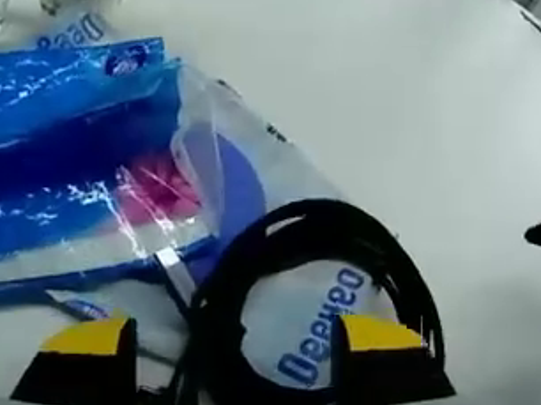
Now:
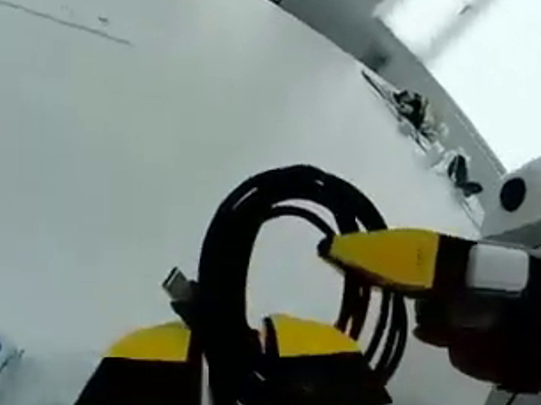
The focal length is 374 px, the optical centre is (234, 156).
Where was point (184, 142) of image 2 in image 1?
[427, 66]
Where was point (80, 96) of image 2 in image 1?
[337, 25]
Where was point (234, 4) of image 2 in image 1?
out of view
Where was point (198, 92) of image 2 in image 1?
[418, 25]
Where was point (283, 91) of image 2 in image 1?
[474, 26]
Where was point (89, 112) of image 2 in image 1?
[350, 38]
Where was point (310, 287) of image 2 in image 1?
[537, 195]
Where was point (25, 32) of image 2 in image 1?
out of view
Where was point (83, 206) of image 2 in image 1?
[378, 114]
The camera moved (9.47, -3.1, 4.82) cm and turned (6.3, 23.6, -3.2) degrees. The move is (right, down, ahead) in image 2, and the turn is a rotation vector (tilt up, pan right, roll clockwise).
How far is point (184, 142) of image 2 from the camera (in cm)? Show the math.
Match in image 1: (427, 66)
Lens distortion: too large to triangulate
Depth by eye: about 35.2 cm
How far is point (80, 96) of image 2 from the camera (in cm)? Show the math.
Match in image 1: (337, 25)
Lens distortion: too large to triangulate
Depth by eye: about 30.1 cm
